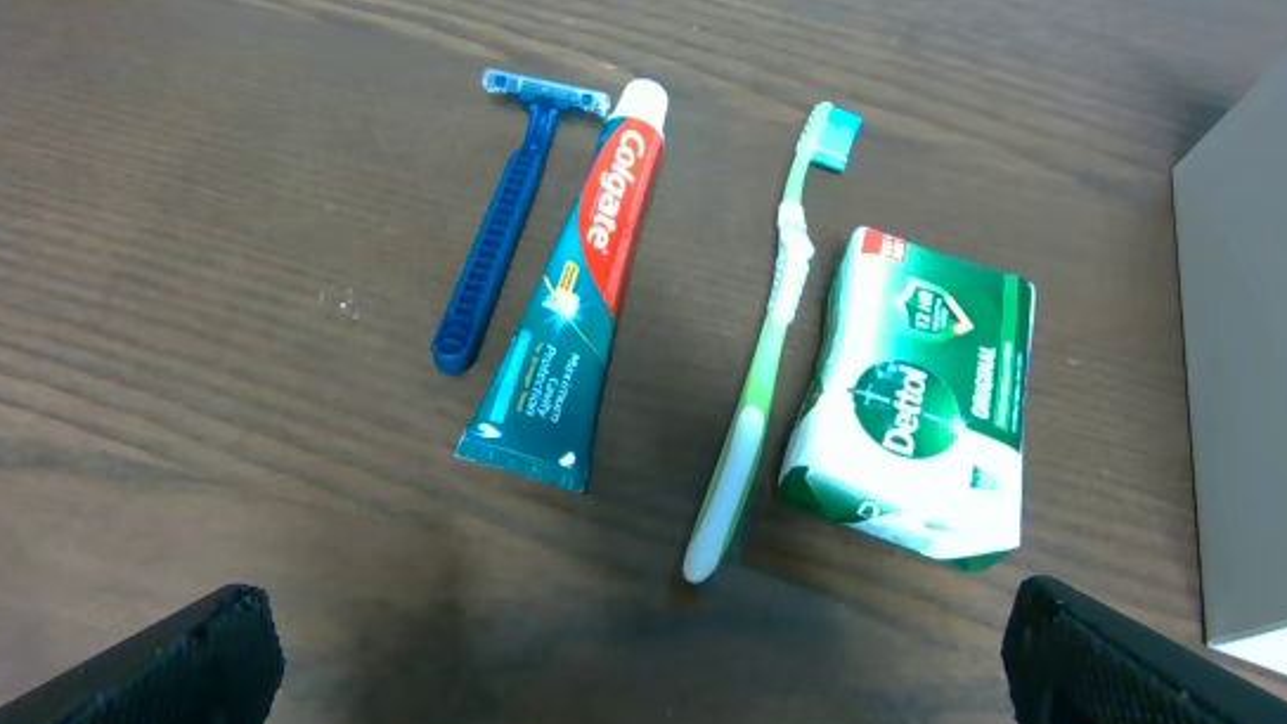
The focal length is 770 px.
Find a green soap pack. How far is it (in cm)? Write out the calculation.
Position in the image: (904, 453)
Edges: (817, 370), (1020, 427)
Size in pixels = √((1020 − 817)² + (427 − 370)²) = 211 px
Physical size ≈ 5.2 cm
Depth = focal length × physical size / size in pixels = 770 × 5.2 / 211 = 19.0 cm
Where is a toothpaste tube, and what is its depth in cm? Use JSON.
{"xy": [531, 434], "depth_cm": 20.3}
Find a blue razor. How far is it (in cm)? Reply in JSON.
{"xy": [552, 98], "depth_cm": 27.1}
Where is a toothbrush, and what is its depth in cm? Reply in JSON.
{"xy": [831, 131], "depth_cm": 27.7}
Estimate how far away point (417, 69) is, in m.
0.283
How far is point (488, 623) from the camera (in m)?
0.185
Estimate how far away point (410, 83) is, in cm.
27.9
